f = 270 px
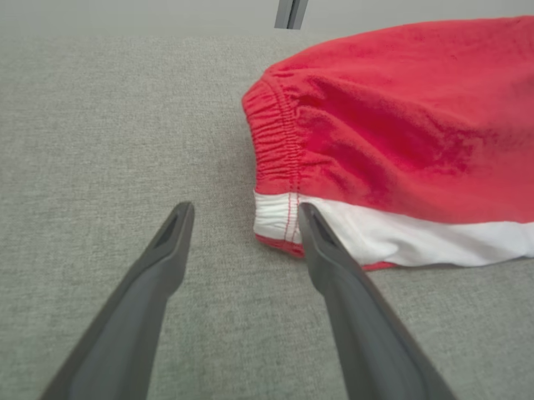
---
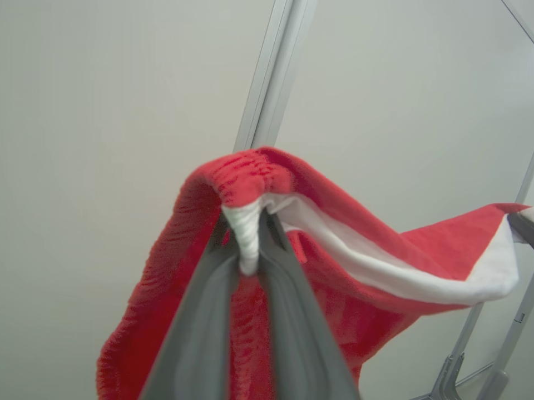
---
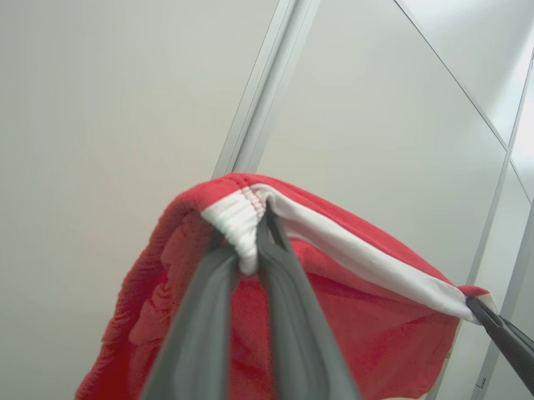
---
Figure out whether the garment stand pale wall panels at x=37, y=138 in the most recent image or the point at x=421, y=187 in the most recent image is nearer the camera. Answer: garment stand pale wall panels at x=37, y=138 in the most recent image
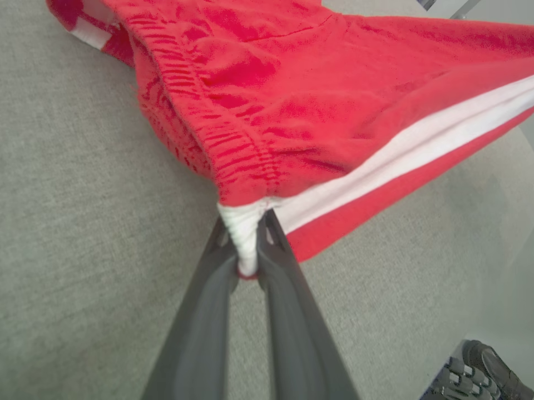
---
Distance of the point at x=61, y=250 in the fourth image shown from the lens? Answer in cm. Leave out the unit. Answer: 11.5
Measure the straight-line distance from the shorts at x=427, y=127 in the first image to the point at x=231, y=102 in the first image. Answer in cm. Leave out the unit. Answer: 12.8
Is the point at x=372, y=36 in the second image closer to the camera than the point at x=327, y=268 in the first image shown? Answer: no
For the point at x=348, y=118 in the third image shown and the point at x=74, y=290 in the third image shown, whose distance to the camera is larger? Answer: point at x=348, y=118 in the third image shown
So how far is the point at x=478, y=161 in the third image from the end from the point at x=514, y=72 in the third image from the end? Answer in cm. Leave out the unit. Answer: 27.6
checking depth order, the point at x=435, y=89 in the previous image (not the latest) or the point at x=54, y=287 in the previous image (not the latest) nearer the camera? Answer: point at x=54, y=287 in the previous image (not the latest)
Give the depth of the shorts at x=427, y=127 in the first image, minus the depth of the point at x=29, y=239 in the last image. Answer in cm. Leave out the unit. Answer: 2.4
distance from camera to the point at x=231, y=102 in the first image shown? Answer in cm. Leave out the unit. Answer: 19.7
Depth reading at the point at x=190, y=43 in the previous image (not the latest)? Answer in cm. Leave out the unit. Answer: 34.4
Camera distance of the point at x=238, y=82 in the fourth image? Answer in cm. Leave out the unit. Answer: 17.7
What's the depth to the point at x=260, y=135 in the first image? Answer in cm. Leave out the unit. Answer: 12.2
